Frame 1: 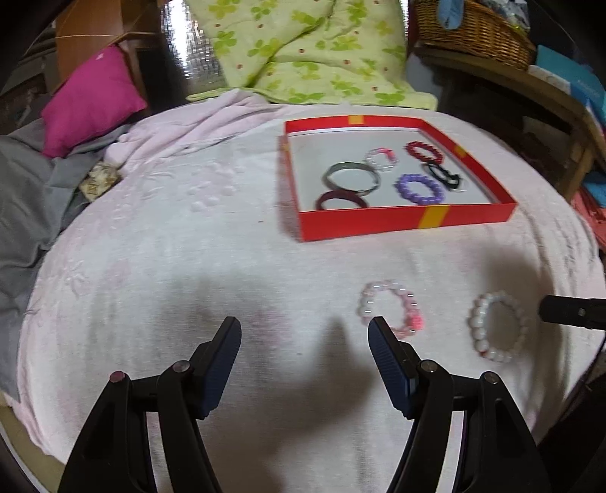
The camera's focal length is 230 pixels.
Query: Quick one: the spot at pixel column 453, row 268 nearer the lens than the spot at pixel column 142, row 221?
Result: yes
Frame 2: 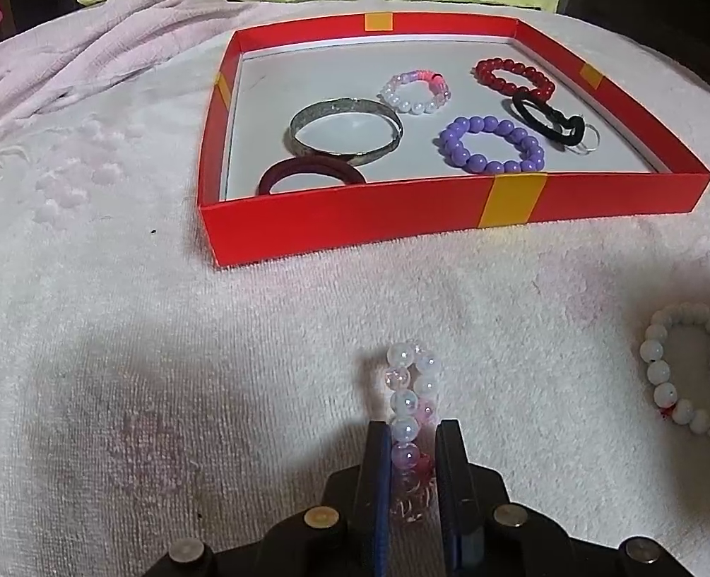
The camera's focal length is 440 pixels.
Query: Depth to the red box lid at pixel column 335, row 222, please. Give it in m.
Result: 0.168 meters, roughly.
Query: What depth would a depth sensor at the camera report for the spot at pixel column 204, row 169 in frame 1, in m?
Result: About 0.316 meters from the camera.
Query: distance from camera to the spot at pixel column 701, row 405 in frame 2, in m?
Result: About 0.125 meters.
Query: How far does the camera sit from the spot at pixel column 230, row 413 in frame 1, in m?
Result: Estimated at 0.122 meters.
